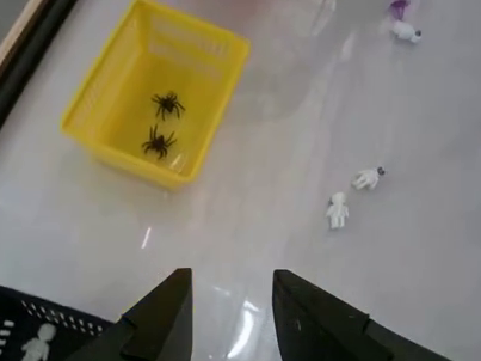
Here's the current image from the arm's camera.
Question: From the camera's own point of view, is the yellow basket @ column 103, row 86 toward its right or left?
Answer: left

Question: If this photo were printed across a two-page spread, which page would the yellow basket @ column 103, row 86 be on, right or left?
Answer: left

